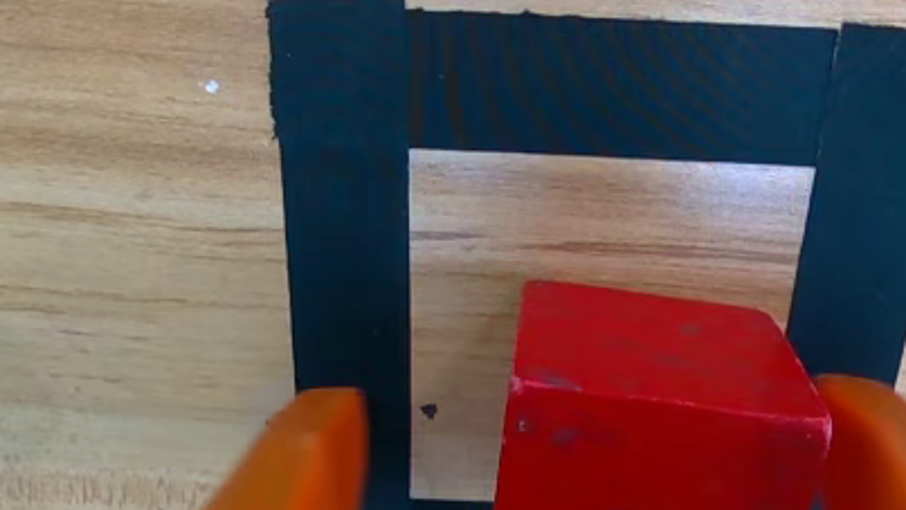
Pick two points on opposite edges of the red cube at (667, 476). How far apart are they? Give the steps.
Actual size ≈ 3.8 cm
Opposite edges: (501, 456), (813, 495)
Size in pixels = √((813 − 501)² + (495 − 456)²) = 314 px
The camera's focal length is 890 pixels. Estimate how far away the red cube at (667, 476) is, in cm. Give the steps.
Distance = focal length × actual size ÷ size in pixels = 890 × 3.8 ÷ 314 = 10.8 cm
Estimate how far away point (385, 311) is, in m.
0.146
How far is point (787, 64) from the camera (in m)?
0.129
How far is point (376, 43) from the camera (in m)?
0.130
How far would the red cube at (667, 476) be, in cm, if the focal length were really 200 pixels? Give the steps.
Distance = focal length × actual size ÷ size in pixels = 200 × 3.8 ÷ 314 = 2.4 cm
